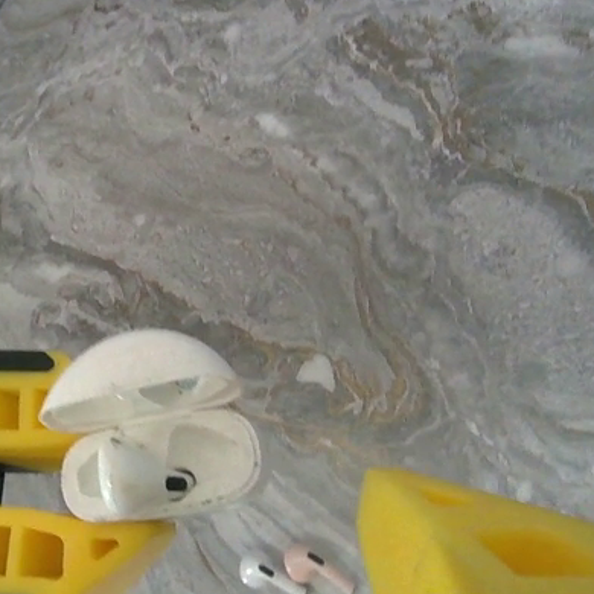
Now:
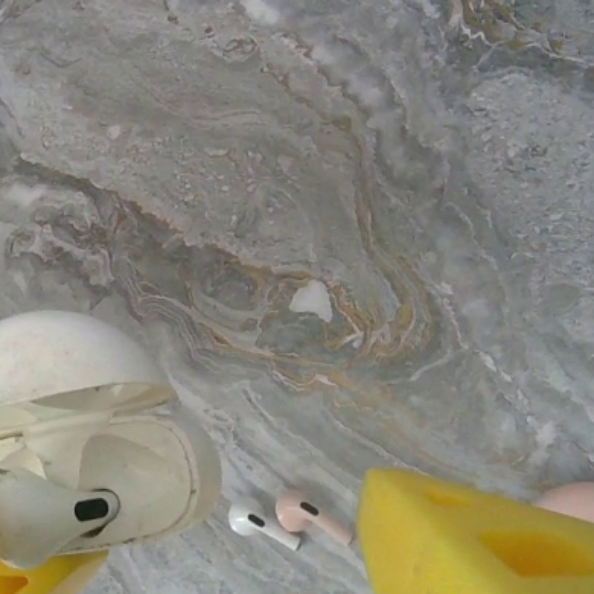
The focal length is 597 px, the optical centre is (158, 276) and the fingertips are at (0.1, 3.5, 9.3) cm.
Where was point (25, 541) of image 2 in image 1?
[131, 495]
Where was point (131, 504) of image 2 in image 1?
[205, 480]
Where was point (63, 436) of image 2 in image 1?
[154, 426]
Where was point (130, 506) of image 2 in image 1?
[203, 481]
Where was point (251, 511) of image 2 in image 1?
[261, 562]
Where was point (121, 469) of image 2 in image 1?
[197, 455]
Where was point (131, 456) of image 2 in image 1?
[205, 444]
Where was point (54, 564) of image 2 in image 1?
[139, 530]
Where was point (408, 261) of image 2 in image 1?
[401, 339]
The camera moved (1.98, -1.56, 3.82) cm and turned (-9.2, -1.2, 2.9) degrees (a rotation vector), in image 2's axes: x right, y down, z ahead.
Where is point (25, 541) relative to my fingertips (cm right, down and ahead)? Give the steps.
In image 1: (131, 495)
Lens distortion: small
Corrected for the turn = (131, 495) rotated by (9.2, 1.2, -2.9) degrees = (153, 392)
Shift in y = 392 - 541 = -149 px
Pixels from centre = 392 - 276 = 116 px
Depth = (focal length * move down - pixels from centre * move ahead) / shift = (597 * (-1.56) - 116 * 3.82) / (-149) = (-931.32 - 443.12) / (-149) = -1374.44 / (-149) = 9.2 cm
Right of the camera = (x - centre x) * depth / focal length = (25 - 158) * 9.2 / 597 = -2.0 cm
Down from the camera = (y - centre y) * depth / focal length = (541 - 276) * 9.2 / 597 = 4.1 cm
Offset = (right, down, depth) - fingertips = (-2.0, 4.1, 9.2) - (0.1, 3.5, 9.3) = (-2.1, 0.6, -0.1) cm
If I closed now, would that point be between the fingertips? maybe
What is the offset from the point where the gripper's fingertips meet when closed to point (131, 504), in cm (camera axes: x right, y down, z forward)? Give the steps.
In image 1: (205, 480)
Lens distortion: small
Corrected for the turn = (205, 480) rotated by (9.2, 1.2, -2.9) degrees = (223, 375)
Shift in y = 375 - 504 = -129 px
Pixels from centre = 375 - 276 = 99 px
Depth = (focal length * move down - pixels from centre * move ahead) / shift = (597 * (-1.56) - 99 * 3.82) / (-129) = (-931.32 - 378.18) / (-129) = -1309.5 / (-129) = 10.2 cm
Right of the camera = (x - centre x) * depth / focal length = (131 - 158) * 10.2 / 597 = -0.5 cm
Down from the camera = (y - centre y) * depth / focal length = (504 - 276) * 10.2 / 597 = 3.9 cm
Offset = (right, down, depth) - fingertips = (-0.5, 3.9, 10.2) - (0.1, 3.5, 9.3) = (-0.6, 0.4, 0.9) cm
If I closed now, would that point be between the fingertips? maybe
